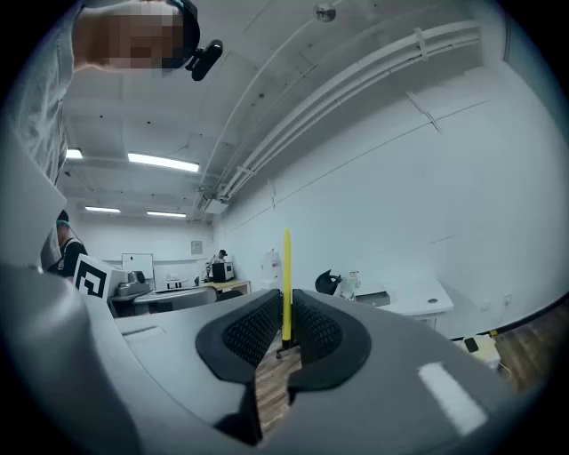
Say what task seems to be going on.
A gripper seems to be holding a thin yellow strip upright between its black fingers.
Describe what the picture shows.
A fisheye view from a gripper with black textured fingers and a yellow strip between them, in a white-walled room with ceiling lights, tables and people partly in view.
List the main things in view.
Black gripper fingers, yellow strip, tables, whiteboard, black-and-white marker, ceiling lights, pipes, people
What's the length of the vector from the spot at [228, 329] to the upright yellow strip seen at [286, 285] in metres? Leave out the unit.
0.06
